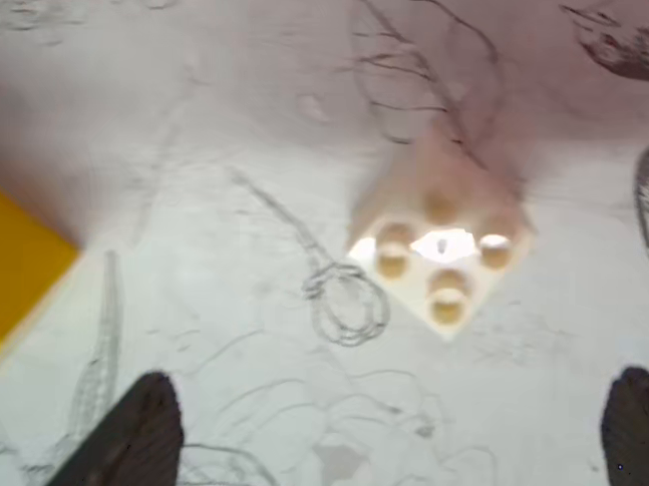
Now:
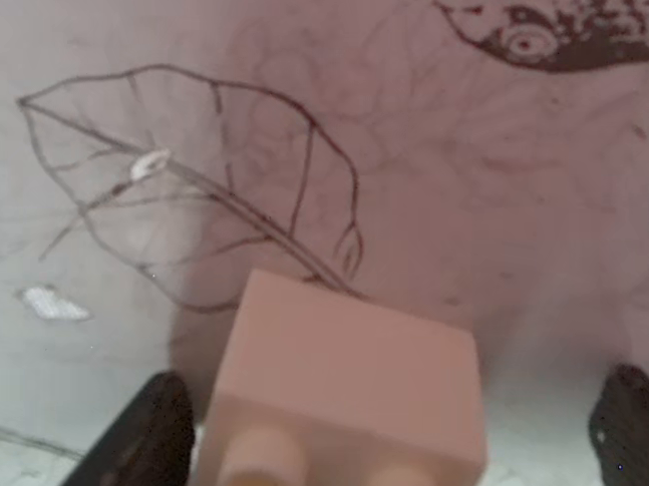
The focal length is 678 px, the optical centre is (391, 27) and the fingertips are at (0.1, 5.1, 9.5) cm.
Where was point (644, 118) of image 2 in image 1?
[647, 111]
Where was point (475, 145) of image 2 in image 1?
[566, 97]
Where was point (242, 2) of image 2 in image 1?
out of view
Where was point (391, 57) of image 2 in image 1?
[543, 37]
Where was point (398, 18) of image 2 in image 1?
[553, 20]
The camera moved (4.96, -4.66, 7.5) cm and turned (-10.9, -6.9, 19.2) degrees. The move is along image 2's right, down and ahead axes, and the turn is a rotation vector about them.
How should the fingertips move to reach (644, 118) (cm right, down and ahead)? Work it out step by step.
Same point in image 1: (647, 111)
Lens distortion: small
With the camera's turn undone = (647, 111) rotated by (10.9, 6.9, -19.2) degrees = (739, -124)
Disparity in y = -124 - 118 = -242 px
Pixels from centre = -124 - 27 = -151 px
Depth = (focal length * move down - pixels from centre * move ahead) / disparity = (678 * (-4.66) - (-151) * 7.5) / (-242) = (-3159.48 - (-1132.5)) / (-242) = -2026.98 / (-242) = 8.4 cm
Right of the camera = (x - centre x) * depth / focal length = (644 - 391) * 8.4 / 678 = 3.1 cm
Down from the camera = (y - centre y) * depth / focal length = (118 - 27) * 8.4 / 678 = 1.1 cm
Offset = (right, down, depth) - fingertips = (3.1, 1.1, 8.4) - (0.1, 5.1, 9.5) = (3.0, -4.0, -1.1) cm
Between the fingers? no
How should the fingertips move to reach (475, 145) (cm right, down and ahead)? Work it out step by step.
Same point in image 1: (566, 97)
Lens distortion: small
With the camera's turn undone = (566, 97) rotated by (10.9, 6.9, -19.2) degrees = (649, -108)
Disparity in y = -108 - 145 = -253 px
Pixels from centre = -108 - 27 = -135 px
Depth = (focal length * move down - pixels from centre * move ahead) / disparity = (678 * (-4.66) - (-135) * 7.5) / (-253) = (-3159.48 - (-1012.5)) / (-253) = -2146.98 / (-253) = 8.5 cm
Right of the camera = (x - centre x) * depth / focal length = (475 - 391) * 8.5 / 678 = 1.1 cm
Down from the camera = (y - centre y) * depth / focal length = (145 - 27) * 8.5 / 678 = 1.5 cm
Offset = (right, down, depth) - fingertips = (1.1, 1.5, 8.5) - (0.1, 5.1, 9.5) = (1.0, -3.6, -1.0) cm
Between the fingers? no
